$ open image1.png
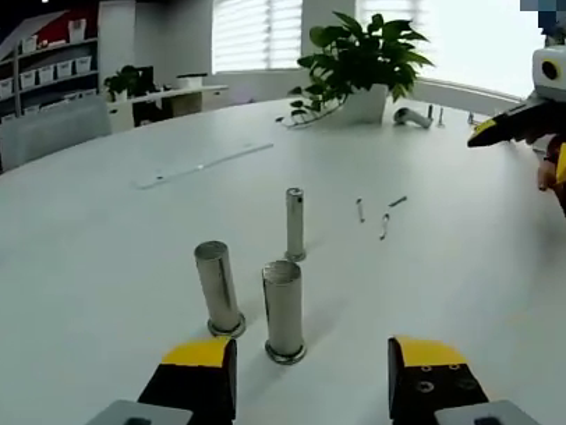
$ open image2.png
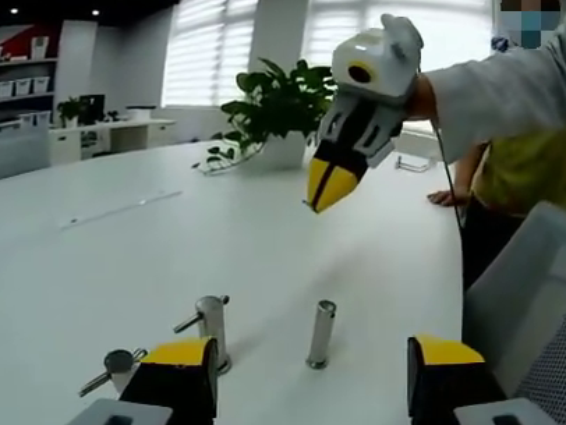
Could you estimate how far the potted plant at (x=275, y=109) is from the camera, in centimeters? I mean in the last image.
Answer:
83.4
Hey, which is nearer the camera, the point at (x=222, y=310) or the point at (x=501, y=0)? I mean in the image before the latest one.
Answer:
point at (x=222, y=310)
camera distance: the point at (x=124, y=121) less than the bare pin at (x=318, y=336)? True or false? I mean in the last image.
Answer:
False
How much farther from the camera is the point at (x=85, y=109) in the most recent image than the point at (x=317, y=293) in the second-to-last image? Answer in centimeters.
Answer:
240.9
